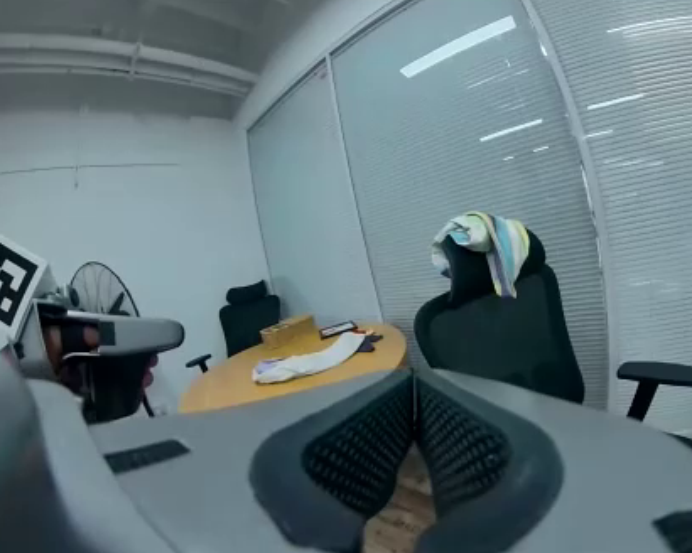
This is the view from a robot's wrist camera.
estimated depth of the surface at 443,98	85.4 centimetres.
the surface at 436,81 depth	85.2 centimetres.
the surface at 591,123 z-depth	48.7 centimetres.
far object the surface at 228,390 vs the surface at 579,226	The surface at 228,390.
